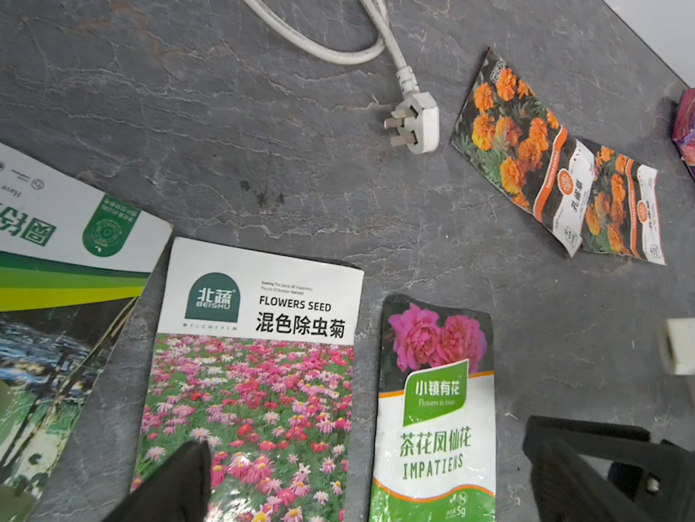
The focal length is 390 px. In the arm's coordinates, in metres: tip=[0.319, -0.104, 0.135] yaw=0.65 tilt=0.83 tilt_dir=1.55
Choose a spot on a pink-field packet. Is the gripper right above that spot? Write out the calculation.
Pink-field packet: at (251, 389)
Going straight down, the gripper lands at: (232, 370)
Gap right in the picture ≈ 0.010 m
Gap up in the picture ≈ -0.010 m
Picture right, in the arm's axes = (cos(yaw), sin(yaw)) = (cos(0.65), sin(0.65)) = (0.796, 0.605)
Picture up, in the arm's axes = (-sin(yaw), cos(yaw)) = (-0.605, 0.796)
Move = gap right × picture right + gap up × picture up = 0.010 × (0.796, 0.605) + (-0.010) × (-0.605, 0.796) = (0.014, -0.002) m
Target = tip + move = (0.319, -0.104) + (0.014, -0.002) = (0.333, -0.106) m
Distance to move = √(0.014² + (-0.002)²) = 0.014 m
Lined up (within 0.02 m)? 0.014 < 0.02, so yes
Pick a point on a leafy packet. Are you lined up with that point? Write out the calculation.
Leafy packet: at (433, 440)
Going straight down, the gripper lands at: (232, 370)
Gap right in the picture ≈ 0.129 m
Gap up in the picture ≈ -0.054 m
Picture right, in the arm's axes = (cos(yaw), sin(yaw)) = (cos(0.65), sin(0.65)) = (0.796, 0.605)
Picture up, in the arm's axes = (-sin(yaw), cos(yaw)) = (-0.605, 0.796)
Move = gap right × picture right + gap up × picture up = 0.129 × (0.796, 0.605) + (-0.054) × (-0.605, 0.796) = (0.135, 0.035) m
Target = tip + move = (0.319, -0.104) + (0.135, 0.035) = (0.454, -0.069) m
Distance to move = √(0.135² + 0.035²) = 0.139 m
Lined up (within 0.02 m)? 0.139 ≥ 0.02, so no
